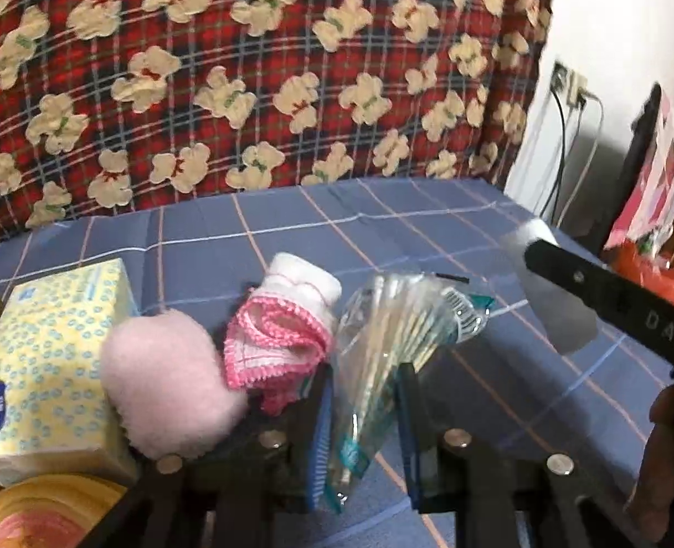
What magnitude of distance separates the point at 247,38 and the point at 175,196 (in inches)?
8.10

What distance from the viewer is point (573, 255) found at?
13.4cm

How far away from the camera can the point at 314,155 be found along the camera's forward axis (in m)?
0.438

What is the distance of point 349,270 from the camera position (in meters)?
0.292

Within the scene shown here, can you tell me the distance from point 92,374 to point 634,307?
0.697ft

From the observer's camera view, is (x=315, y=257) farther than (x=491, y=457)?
Yes

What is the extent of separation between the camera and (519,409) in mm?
181

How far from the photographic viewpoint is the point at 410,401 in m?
0.090

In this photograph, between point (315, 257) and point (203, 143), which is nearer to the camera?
point (315, 257)

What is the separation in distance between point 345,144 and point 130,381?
1.345ft

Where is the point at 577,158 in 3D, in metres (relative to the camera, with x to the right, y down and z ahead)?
(0.604, -0.304, 0.666)

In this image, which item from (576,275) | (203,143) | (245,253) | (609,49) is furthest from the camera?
(609,49)

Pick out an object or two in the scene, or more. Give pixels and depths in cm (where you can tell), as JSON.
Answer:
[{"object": "pink puff", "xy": [170, 381], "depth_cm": 12.4}, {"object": "tissue box", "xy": [51, 364]}, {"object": "round tin", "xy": [37, 536]}]

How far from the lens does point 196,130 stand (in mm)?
343

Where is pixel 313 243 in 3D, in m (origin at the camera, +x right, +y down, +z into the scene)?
(-0.023, -0.030, 0.325)

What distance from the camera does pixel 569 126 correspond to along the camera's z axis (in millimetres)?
621

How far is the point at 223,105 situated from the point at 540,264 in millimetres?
357

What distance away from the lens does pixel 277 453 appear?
0.071 metres
